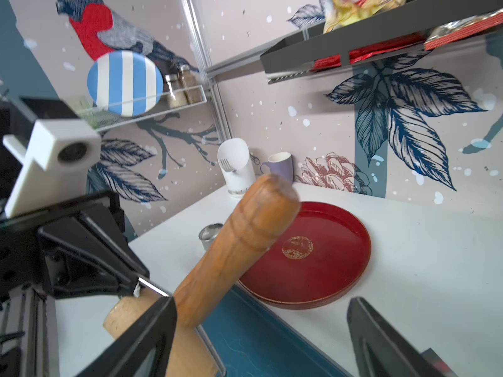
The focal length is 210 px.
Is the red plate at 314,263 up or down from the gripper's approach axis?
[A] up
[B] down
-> [B]
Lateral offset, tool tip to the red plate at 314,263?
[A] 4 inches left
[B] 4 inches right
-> [B]
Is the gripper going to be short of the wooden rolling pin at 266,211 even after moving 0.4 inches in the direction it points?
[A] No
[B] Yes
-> [B]
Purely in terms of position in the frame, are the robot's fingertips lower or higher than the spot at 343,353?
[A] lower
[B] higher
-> [B]
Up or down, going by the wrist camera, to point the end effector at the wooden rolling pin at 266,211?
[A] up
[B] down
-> [A]
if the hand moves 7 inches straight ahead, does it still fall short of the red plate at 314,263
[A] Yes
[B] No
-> [A]
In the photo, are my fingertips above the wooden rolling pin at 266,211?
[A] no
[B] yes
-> [A]
